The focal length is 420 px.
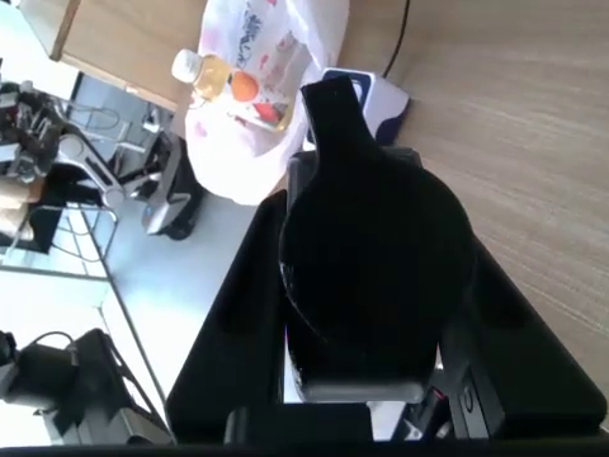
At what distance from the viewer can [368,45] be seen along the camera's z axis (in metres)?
0.52

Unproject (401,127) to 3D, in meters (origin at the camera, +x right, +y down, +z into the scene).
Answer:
(0.106, -0.110, 0.451)

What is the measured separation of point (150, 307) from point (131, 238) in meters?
0.66

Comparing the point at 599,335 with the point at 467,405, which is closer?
the point at 467,405

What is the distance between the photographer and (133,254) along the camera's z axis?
2.81 meters

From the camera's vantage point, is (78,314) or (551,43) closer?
(551,43)

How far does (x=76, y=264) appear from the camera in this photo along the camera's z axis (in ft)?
10.32

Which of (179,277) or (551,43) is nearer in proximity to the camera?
(551,43)

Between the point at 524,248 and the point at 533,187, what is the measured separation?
0.05 meters

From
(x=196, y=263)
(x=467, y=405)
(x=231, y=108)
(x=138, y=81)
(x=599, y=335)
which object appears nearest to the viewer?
(x=467, y=405)

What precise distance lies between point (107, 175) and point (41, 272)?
3.877 ft

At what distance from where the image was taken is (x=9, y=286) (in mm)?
2648

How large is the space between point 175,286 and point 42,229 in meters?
1.36

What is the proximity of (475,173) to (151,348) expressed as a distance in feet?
7.61

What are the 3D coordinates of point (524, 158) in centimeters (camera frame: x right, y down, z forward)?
(18.6, -6.0, 34.6)

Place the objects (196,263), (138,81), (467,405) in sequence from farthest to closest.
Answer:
(196,263)
(138,81)
(467,405)

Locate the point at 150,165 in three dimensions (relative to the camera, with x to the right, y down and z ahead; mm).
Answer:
(-828, -339, 2269)

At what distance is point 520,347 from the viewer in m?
0.08

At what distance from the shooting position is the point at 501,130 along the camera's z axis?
36.7 cm

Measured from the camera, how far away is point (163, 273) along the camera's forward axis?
2.45 m

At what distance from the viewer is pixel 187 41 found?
93.4 centimetres

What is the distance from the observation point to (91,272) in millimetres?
3109

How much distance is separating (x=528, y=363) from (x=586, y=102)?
1.081 ft
